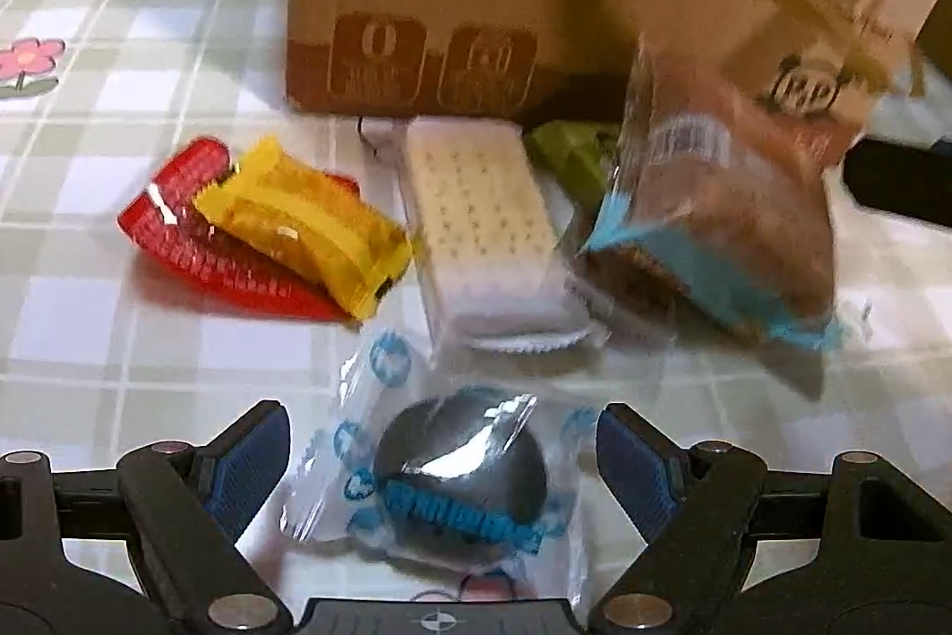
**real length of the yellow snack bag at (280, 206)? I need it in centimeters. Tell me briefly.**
Estimated 6.5 cm.

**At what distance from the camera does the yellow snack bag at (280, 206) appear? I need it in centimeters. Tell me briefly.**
Estimated at 21.4 cm.

